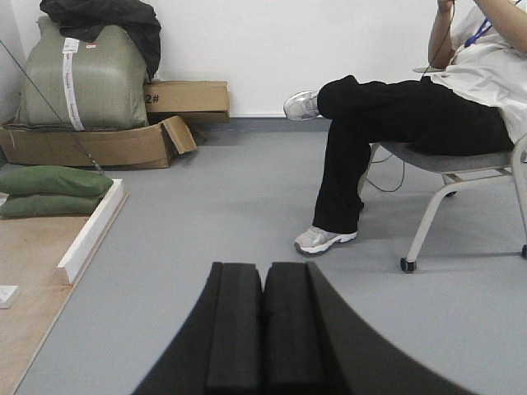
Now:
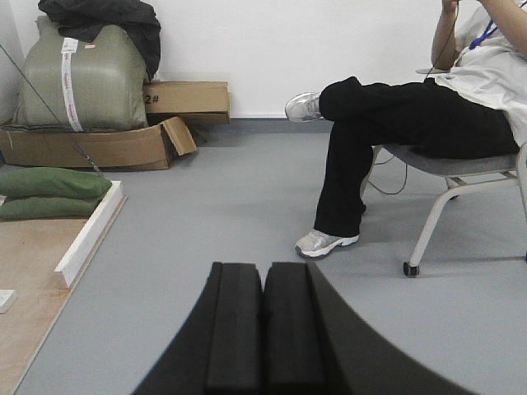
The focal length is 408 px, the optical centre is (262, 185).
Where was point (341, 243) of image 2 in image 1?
[339, 240]
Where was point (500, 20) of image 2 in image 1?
[494, 18]
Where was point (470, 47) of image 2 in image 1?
[465, 45]
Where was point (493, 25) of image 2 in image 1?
[488, 24]
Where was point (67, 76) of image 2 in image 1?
[69, 76]
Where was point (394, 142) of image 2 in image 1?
[391, 140]
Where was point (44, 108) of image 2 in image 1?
[46, 107]
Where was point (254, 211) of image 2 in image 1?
[253, 209]
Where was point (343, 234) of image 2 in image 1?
[342, 230]
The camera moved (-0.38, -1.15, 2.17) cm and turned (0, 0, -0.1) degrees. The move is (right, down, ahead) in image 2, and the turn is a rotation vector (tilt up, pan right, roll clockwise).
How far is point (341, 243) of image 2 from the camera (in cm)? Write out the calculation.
Same point in image 1: (339, 240)
Lens distortion: small
Corrected for the turn = (339, 240) rotated by (0, 0, 0.1) degrees = (339, 240)
Disparity in y = 240 - 243 = -3 px, too small to triangulate
Estimated depth ≈ 160.7 cm
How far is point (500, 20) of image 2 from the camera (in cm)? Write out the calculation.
Same point in image 1: (494, 18)
Lens distortion: small
Corrected for the turn = (494, 18) rotated by (0, 0, 0.1) degrees = (494, 18)
Disparity in x = 494 - 500 = -6 px, too small to triangulate
Estimated depth ≈ 128.3 cm
